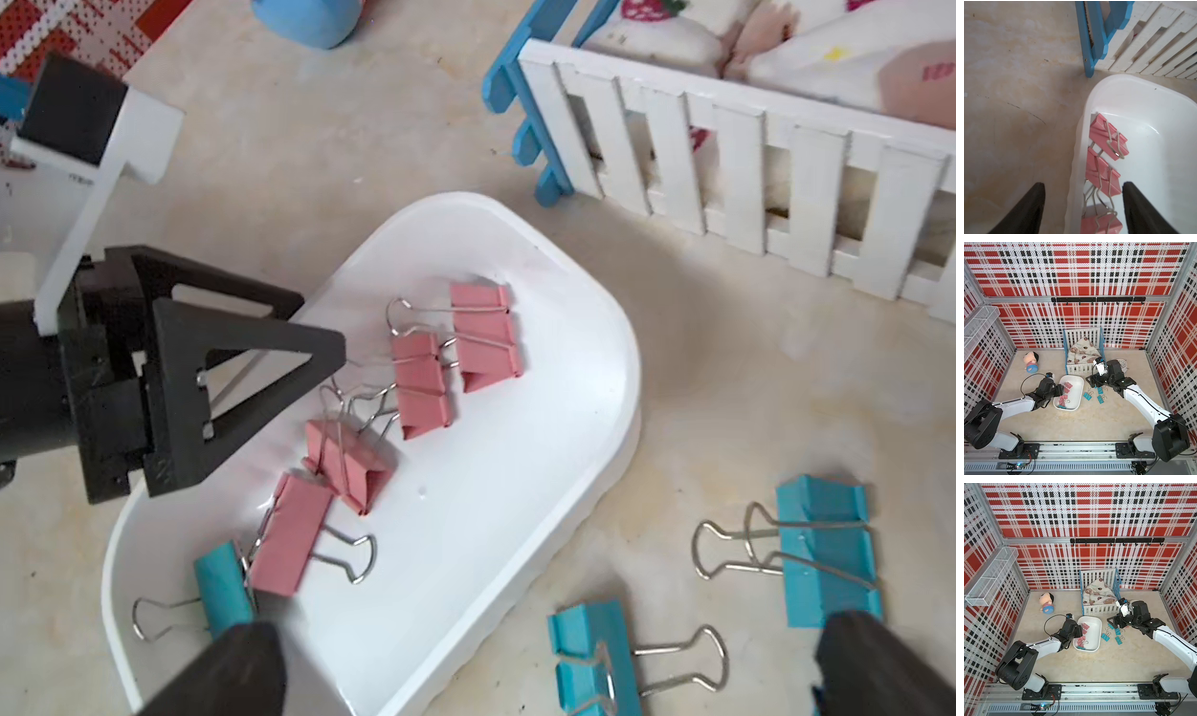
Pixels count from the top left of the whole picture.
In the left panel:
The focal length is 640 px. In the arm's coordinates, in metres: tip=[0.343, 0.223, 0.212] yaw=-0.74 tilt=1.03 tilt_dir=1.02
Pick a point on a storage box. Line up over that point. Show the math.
Storage box: pixel (493, 531)
Spot straight below the gripper: (685, 700)
Error right in the image ≈ -0.083 m
Error up in the image ≈ 0.065 m
Image right, in the arm's axes = (cos(yaw), sin(yaw)) = (cos(-0.74), sin(-0.74)) = (0.738, -0.674)
Image up, in the arm's axes = (-sin(yaw), cos(yaw)) = (0.674, 0.738)
Move = error right * image right + error up * image up = -0.083 * (0.738, -0.674) + 0.065 * (0.674, 0.738) = (-0.017, 0.104) m
Goal = tip + move = (0.343, 0.223) + (-0.017, 0.104) = (0.326, 0.327) m
Length of the move = sqrt((-0.017)^2 + 0.104^2) = 0.105 m
Lined up before moving (within 0.02 m)? 0.105 >= 0.02, so no
